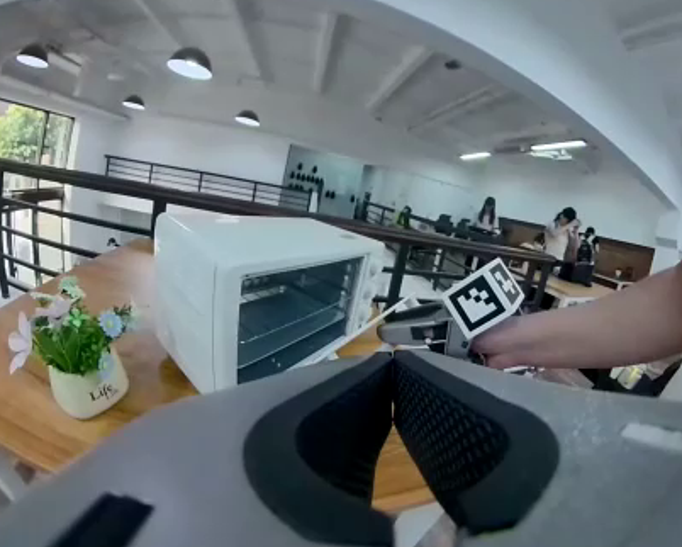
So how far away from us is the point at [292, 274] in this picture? 29 inches
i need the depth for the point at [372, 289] 26 inches
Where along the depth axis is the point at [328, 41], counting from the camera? 120 inches
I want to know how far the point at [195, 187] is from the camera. 234 inches
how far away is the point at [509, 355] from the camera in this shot 11 inches
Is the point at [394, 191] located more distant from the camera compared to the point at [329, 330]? yes
